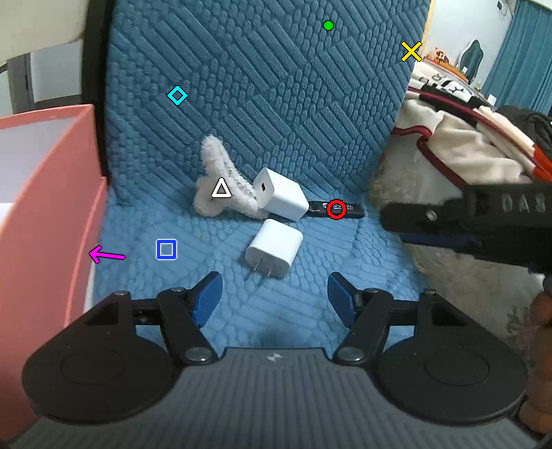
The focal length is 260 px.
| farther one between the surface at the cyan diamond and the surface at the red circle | the surface at the red circle |
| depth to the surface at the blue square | 23 centimeters |
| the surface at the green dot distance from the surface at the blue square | 28 centimeters |
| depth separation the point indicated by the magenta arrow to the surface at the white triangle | 6 centimeters |
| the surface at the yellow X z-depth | 25 centimeters |
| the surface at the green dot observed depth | 22 centimeters |
